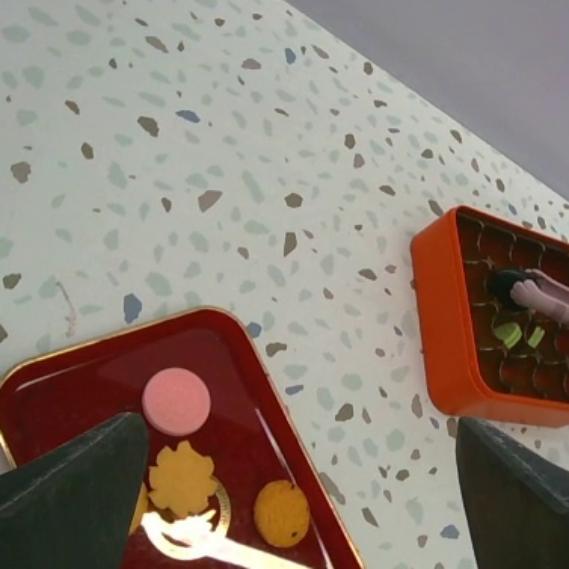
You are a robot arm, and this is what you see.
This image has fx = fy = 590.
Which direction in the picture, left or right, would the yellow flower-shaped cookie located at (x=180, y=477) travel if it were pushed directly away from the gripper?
Left.

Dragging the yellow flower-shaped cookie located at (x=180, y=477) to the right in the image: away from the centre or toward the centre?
Toward the centre.

